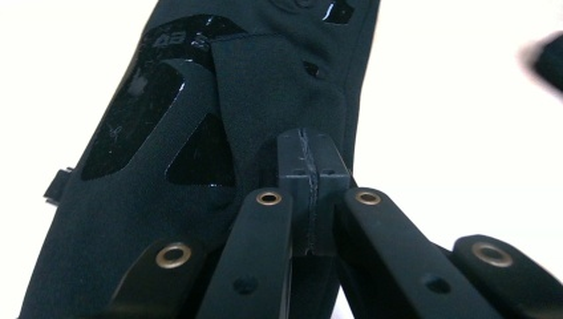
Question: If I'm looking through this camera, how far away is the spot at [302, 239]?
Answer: ~0.087 m.

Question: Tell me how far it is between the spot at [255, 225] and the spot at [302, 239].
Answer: ~0.025 m.

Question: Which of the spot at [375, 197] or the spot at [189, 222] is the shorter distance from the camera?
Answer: The spot at [375, 197].

